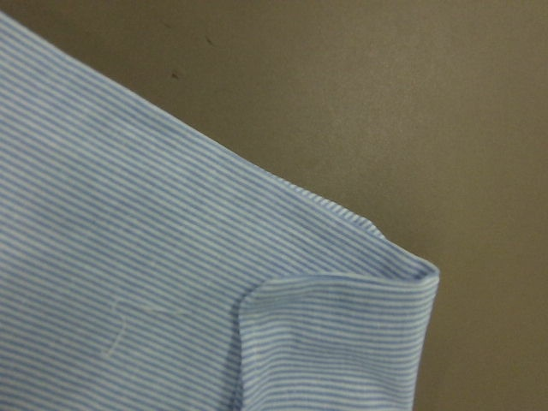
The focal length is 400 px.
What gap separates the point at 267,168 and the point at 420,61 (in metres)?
0.091

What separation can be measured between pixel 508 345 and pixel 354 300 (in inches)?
3.54

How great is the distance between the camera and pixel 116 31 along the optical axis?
0.157 meters

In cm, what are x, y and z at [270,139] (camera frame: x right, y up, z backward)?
(-0.2, 2.8, -16.8)

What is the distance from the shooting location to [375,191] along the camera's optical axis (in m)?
0.177

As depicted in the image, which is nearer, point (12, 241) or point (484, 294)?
point (12, 241)

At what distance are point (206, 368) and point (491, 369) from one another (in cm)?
13.1

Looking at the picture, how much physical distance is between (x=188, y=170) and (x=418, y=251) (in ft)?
0.354

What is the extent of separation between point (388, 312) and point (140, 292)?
3.65 inches

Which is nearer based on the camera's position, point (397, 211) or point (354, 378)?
point (354, 378)

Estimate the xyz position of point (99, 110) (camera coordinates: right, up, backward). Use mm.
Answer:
(-60, 32, -136)

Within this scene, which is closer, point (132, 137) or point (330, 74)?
point (132, 137)

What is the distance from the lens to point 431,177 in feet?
0.602

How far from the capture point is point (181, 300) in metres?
0.142

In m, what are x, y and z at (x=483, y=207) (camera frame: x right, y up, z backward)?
(0.099, -0.002, -0.188)

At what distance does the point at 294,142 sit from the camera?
17.0cm

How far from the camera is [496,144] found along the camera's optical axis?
19.3cm

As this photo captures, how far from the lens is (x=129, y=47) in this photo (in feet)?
0.518

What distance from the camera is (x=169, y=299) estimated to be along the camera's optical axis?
141mm

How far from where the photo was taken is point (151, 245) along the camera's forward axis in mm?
140

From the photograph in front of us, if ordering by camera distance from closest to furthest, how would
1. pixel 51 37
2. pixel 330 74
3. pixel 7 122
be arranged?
pixel 7 122 → pixel 51 37 → pixel 330 74

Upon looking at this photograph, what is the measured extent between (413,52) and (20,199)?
174 millimetres

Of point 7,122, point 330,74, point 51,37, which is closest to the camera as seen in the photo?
point 7,122
